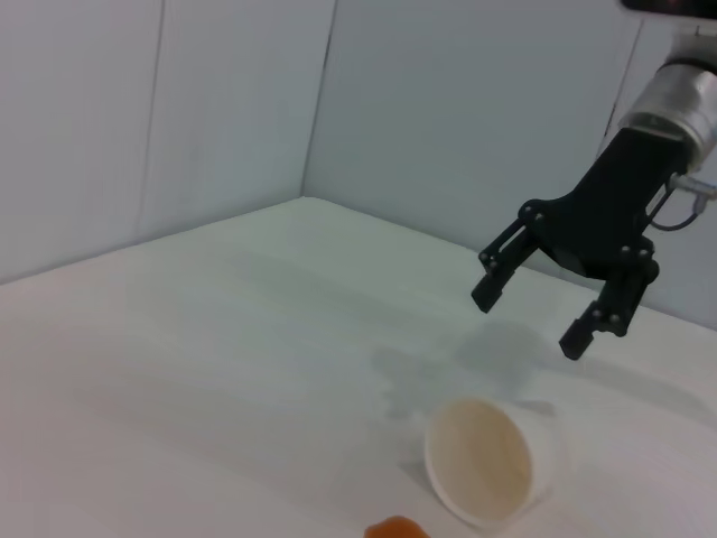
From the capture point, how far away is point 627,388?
0.630 m

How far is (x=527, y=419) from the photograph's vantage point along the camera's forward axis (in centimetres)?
52.8

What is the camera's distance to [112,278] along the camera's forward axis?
0.582m

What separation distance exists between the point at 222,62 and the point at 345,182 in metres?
0.305

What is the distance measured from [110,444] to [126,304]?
18.1cm

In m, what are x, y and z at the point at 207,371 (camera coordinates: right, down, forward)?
(-0.100, 0.070, 0.479)

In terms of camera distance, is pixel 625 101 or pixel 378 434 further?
pixel 625 101

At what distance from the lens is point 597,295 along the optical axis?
88.2cm

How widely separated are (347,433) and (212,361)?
4.51 inches

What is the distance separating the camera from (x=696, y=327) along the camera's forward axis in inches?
33.45

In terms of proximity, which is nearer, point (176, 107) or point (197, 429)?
point (197, 429)

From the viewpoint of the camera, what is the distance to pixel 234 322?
0.561m

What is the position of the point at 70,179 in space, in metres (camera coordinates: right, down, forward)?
(-0.230, -0.075, 0.563)

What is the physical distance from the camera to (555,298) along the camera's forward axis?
82.6 cm

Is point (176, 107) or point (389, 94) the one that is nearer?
point (176, 107)

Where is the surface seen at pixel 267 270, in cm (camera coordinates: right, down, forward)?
(-8.4, -0.1, 68.6)

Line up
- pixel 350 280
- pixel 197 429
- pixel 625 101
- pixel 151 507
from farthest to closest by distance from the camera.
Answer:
pixel 625 101 → pixel 350 280 → pixel 197 429 → pixel 151 507

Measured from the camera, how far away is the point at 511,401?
1.800 feet

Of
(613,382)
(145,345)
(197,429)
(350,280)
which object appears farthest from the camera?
(350,280)

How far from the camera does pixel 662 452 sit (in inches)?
20.98

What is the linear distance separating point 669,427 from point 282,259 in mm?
397

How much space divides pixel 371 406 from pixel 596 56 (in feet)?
1.825

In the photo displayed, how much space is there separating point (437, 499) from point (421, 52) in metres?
0.640
